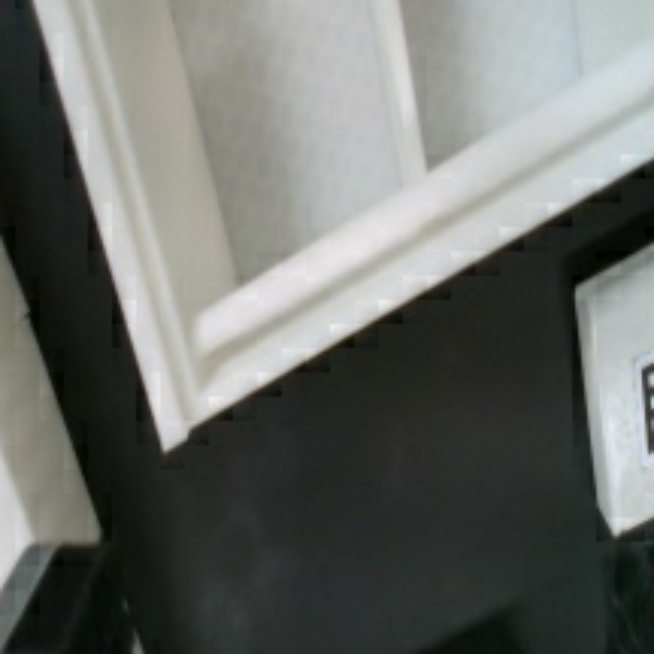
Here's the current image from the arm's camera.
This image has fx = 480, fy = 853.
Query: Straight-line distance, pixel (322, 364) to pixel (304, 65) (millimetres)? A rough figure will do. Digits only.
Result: 61
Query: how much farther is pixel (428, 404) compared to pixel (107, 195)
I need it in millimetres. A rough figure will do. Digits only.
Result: 71
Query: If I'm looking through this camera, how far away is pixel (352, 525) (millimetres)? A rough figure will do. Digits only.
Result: 191
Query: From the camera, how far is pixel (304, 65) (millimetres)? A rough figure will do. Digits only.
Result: 159
